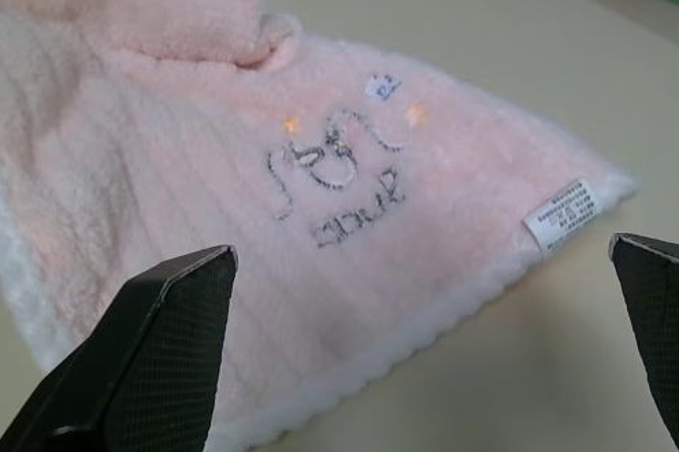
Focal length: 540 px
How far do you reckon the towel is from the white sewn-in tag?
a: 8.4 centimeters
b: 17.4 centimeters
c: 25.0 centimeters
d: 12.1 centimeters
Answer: d: 12.1 centimeters
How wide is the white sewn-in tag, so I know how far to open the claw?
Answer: 1.4 centimeters.
